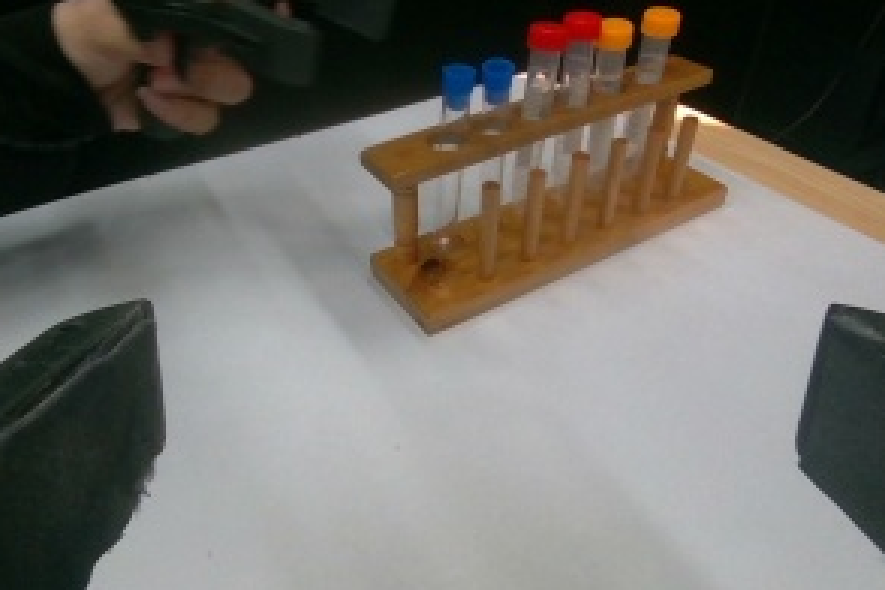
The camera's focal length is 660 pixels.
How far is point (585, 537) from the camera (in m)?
0.263
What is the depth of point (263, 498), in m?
0.284
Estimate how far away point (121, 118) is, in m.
0.366
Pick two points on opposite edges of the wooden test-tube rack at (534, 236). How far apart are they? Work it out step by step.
Actual size ≈ 19.4 cm
Edges: (395, 241), (691, 149)
Apparent size = sqrt((691 - 395)^2 + (241 - 149)^2) = 310 px
